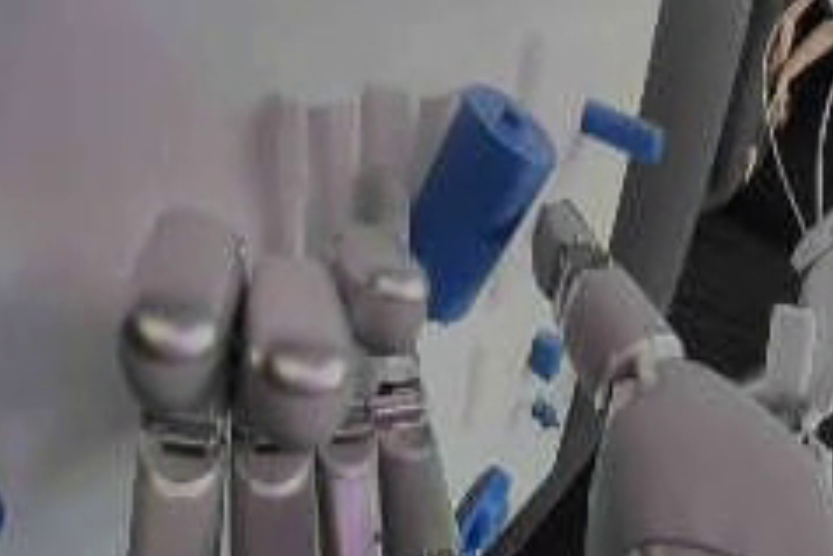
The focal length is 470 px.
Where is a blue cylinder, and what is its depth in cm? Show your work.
Location: (495, 162)
Endpoints: (424, 186), (517, 228)
Size in pixels = √((517 − 424)² + (228 − 186)²) = 102 px
Real size ≈ 3.3 cm
Distance = focal length × real size / size in pixels = 470 × 3.3 / 102 = 15.2 cm
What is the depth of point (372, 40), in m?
0.133
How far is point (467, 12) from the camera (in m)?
0.157
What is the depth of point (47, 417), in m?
0.092
